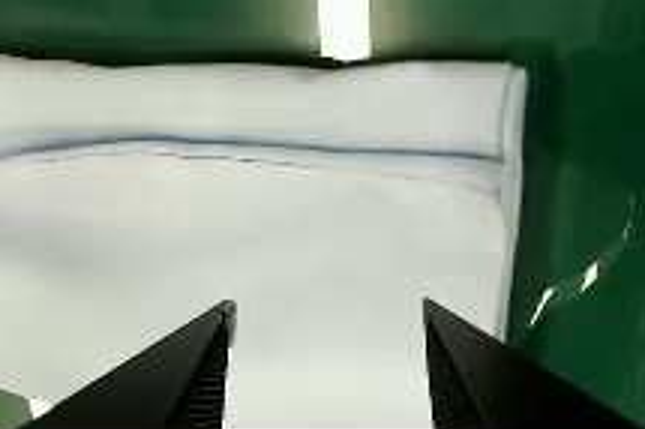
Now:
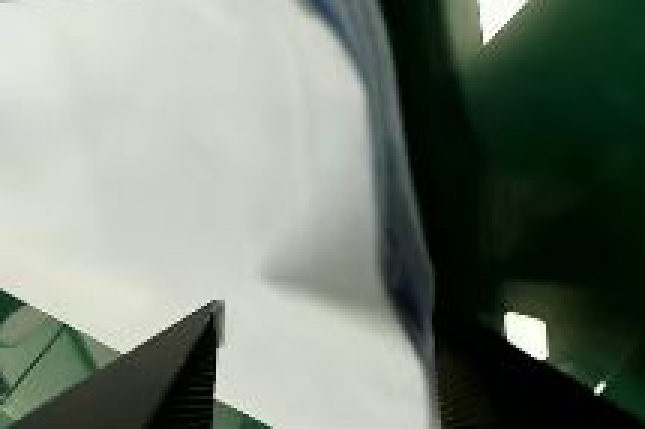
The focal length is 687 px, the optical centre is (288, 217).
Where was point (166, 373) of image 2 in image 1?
on the gripper
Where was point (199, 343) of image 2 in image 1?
on the gripper
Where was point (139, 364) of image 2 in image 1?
on the gripper
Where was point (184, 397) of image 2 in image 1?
on the gripper
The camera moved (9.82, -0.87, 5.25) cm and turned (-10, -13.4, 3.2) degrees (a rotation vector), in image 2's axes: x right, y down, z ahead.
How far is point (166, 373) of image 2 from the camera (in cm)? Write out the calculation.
In image 1: it moves with the camera, so can't triangulate
Depth: about 12.5 cm
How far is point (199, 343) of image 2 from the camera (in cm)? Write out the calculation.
In image 1: it moves with the camera, so can't triangulate
Depth: about 14.1 cm
